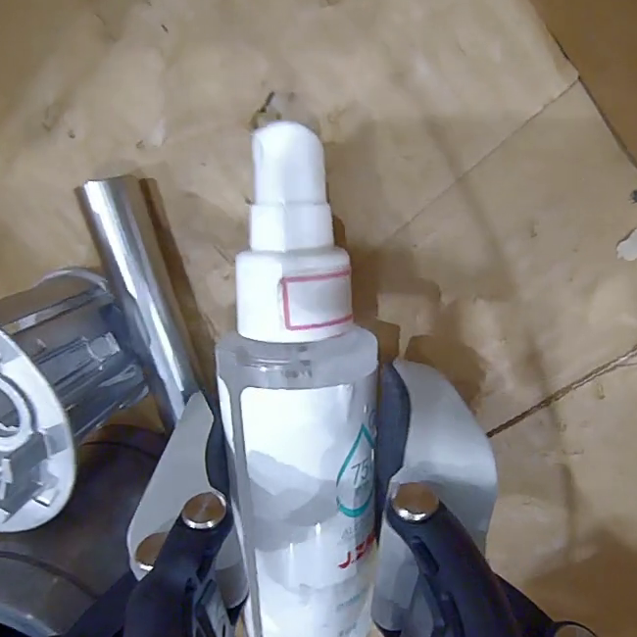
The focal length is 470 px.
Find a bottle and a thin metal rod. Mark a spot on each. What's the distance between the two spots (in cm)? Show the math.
Bottle: pixel (295, 370), depth: about 9.6 cm
Thin metal rod: pixel (113, 206), depth: about 11.4 cm
Offset across the image: about 6.2 cm
Depth offset = 11.4 - 9.6 = 1.8 cm
Distance = sqrt(offset across the image^2 + depth offset^2) = sqrt(6.2^2 + 1.8^2) = 6.5 cm
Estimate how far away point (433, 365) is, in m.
0.131
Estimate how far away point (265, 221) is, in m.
0.095
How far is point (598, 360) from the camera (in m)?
0.124
